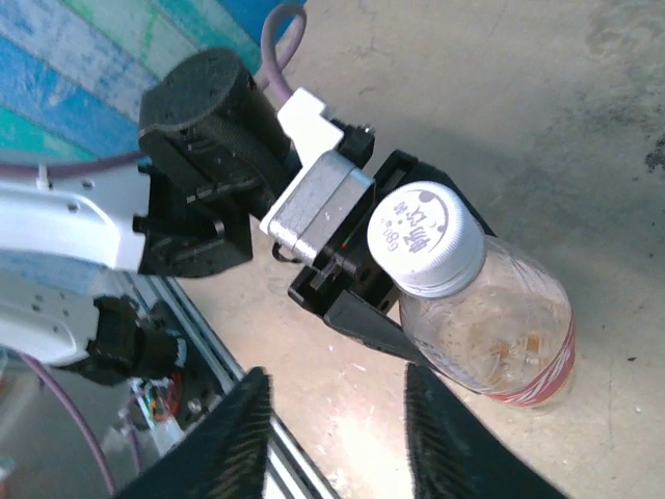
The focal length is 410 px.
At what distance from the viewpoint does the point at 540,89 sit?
0.397 m

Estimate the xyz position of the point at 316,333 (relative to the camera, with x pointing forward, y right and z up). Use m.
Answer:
(0.437, -0.017, -0.092)

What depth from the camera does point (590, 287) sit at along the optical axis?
0.314m

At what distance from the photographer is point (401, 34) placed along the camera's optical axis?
1.756 ft

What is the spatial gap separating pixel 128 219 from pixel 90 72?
0.484m

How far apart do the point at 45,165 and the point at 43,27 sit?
45.4cm

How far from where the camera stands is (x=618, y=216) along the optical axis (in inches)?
12.63

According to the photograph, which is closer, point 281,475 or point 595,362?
point 595,362

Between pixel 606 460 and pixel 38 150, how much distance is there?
2.504 ft

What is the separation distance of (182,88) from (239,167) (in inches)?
1.95

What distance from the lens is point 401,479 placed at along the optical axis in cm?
33.8

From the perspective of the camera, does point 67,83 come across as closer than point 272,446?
No

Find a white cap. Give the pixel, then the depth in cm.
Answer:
(426, 238), 10.8 cm

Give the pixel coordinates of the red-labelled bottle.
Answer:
(499,333)

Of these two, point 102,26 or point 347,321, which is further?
point 102,26

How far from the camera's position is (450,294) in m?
0.127

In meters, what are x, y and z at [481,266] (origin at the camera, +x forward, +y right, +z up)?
(0.123, 0.045, -0.006)

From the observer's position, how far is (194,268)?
0.289 metres

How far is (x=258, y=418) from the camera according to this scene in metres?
0.080
